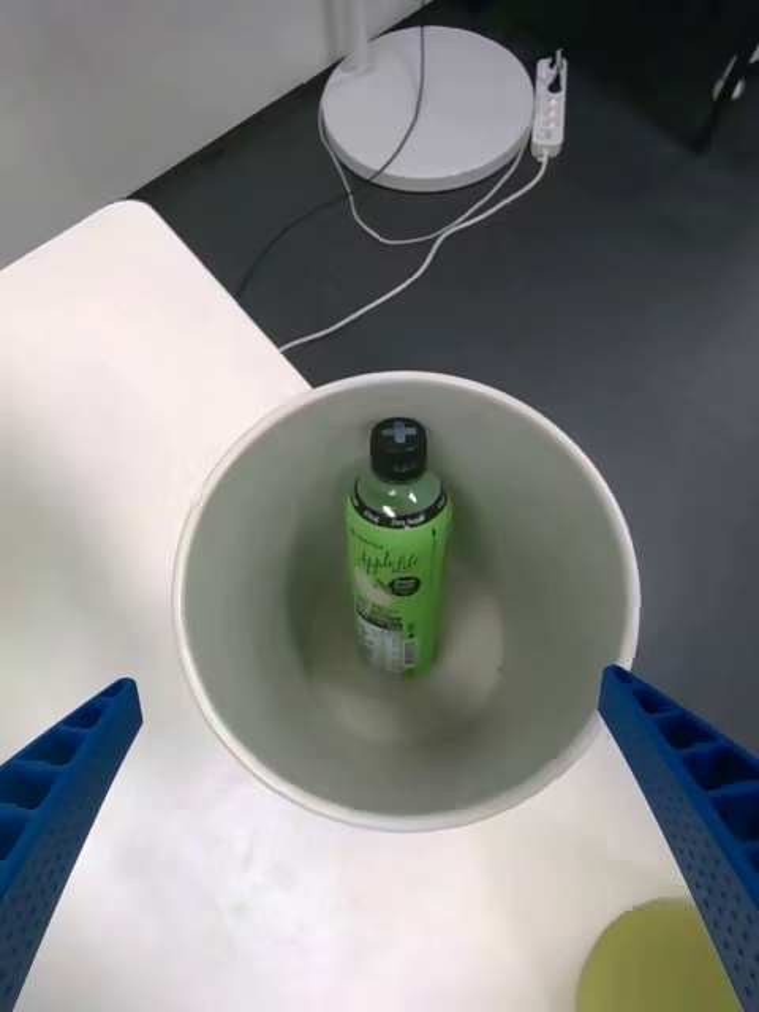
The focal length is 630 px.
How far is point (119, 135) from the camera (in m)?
1.502
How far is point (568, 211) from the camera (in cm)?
154.9
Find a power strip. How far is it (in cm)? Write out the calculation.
Location: (551, 100)
Opposite edges: (535, 105), (565, 107)
Size in the image = sqrt((565 - 535)^2 + (107 - 105)^2) = 30 px
True size ≈ 7.9 cm
Depth = focal length * true size / size in the image = 630 * 7.9 / 30 = 165.9 cm
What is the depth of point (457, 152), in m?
1.580
